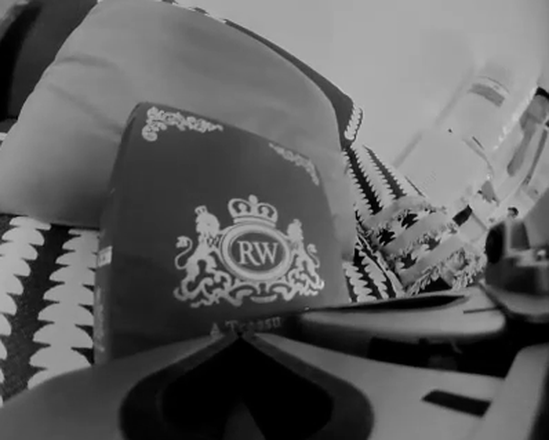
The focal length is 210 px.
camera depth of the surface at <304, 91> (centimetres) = 31.3
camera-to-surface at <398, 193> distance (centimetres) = 46.0
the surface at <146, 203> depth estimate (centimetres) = 10.4
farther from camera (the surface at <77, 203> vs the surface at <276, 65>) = surface at <276, 65>
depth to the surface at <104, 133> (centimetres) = 13.3
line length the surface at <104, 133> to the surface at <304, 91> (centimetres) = 29.3
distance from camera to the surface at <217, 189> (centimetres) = 13.1
